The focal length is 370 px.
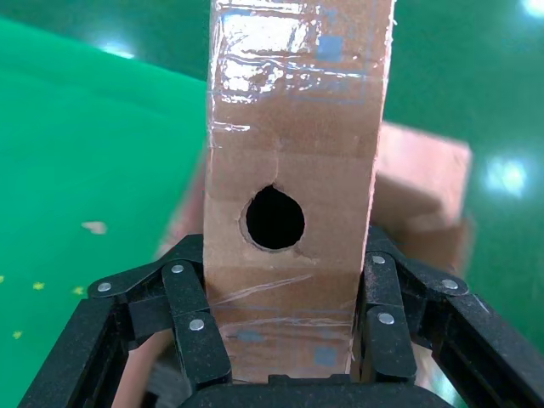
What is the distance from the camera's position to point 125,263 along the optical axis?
53.5 centimetres

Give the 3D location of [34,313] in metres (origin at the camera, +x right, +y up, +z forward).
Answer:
(-0.345, -0.159, 0.526)

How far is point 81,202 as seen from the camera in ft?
1.764

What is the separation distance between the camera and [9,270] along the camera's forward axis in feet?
1.733

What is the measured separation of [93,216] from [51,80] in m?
0.216

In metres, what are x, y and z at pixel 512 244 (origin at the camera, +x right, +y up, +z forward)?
(0.367, -0.062, 0.566)

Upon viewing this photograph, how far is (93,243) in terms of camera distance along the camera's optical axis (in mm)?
534

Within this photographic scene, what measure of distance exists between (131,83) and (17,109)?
0.175m

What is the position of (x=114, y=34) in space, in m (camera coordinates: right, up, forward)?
(-0.238, 0.256, 0.556)

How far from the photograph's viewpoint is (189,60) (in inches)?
21.94

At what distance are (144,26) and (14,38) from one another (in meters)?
0.198

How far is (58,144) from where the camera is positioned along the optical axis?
1.781 feet

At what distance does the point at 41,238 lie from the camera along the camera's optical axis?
0.532 metres

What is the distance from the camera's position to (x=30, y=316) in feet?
1.725

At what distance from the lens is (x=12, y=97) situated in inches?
21.51

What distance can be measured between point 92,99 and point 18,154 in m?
0.136

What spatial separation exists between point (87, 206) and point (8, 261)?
0.140m

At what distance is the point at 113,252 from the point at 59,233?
84 mm
